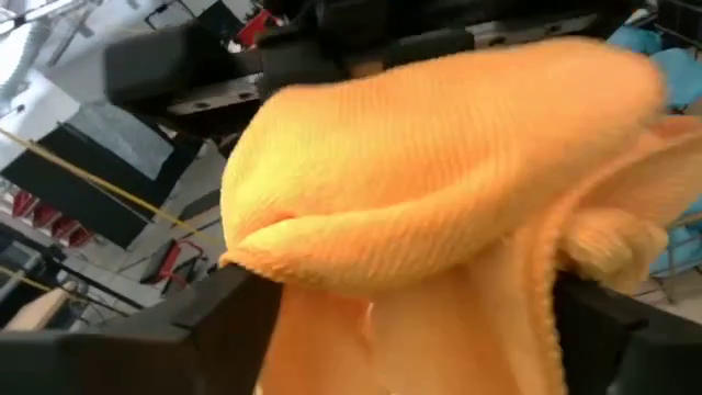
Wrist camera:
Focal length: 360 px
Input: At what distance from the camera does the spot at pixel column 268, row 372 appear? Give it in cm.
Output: 10.0
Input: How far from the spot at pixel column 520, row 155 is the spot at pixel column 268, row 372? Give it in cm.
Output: 8.6
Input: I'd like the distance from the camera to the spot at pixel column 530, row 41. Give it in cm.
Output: 13.1
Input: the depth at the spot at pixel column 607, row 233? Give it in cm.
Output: 7.6
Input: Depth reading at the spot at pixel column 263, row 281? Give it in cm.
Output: 8.7
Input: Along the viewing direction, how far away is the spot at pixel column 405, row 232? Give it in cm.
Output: 7.6
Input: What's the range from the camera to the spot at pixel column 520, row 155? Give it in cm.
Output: 7.3
